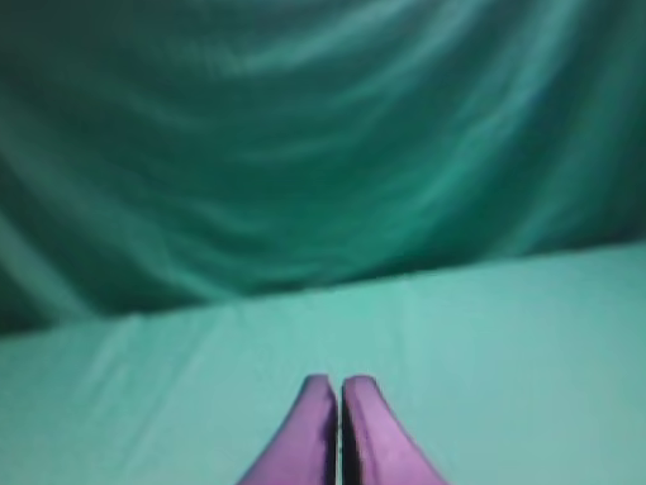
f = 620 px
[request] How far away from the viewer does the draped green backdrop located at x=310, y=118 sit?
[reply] The distance from the camera to the draped green backdrop located at x=310, y=118 is 72.7 centimetres.
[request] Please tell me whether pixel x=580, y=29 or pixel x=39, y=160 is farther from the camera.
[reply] Between pixel x=39, y=160 and pixel x=580, y=29, the one that lies farther from the camera is pixel x=39, y=160.
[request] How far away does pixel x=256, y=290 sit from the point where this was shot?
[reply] Pixel x=256, y=290 appears at a camera distance of 84.2 centimetres.
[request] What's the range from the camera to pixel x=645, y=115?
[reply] The camera is separated from pixel x=645, y=115 by 65.7 centimetres.
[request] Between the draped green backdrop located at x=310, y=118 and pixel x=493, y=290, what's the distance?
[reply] The draped green backdrop located at x=310, y=118 and pixel x=493, y=290 sit about 28.6 centimetres from each other.
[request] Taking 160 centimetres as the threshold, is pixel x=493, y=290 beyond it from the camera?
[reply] no
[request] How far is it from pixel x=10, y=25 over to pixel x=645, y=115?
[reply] The segment joining pixel x=10, y=25 and pixel x=645, y=115 has a length of 71.9 centimetres.
